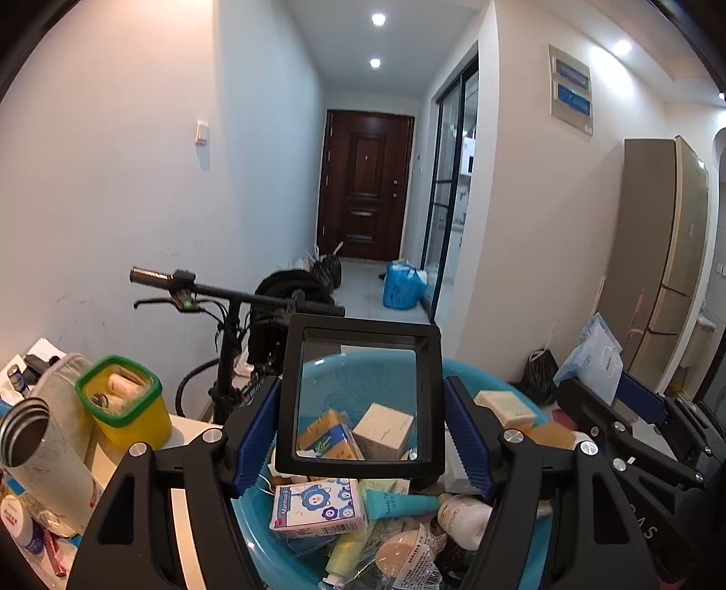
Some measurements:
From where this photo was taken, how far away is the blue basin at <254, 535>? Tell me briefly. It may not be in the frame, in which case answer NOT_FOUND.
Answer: The blue basin at <254, 535> lies at roughly 13.4cm from the camera.
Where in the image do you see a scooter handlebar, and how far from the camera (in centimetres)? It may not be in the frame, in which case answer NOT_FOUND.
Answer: <194, 290>, 48.4cm
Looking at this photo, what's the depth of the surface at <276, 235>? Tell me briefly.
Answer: In this image, the depth of the surface at <276, 235> is roughly 205.7cm.
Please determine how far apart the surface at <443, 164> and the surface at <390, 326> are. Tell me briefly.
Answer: Measured in 3D, the distance from the surface at <443, 164> to the surface at <390, 326> is 258.8cm.
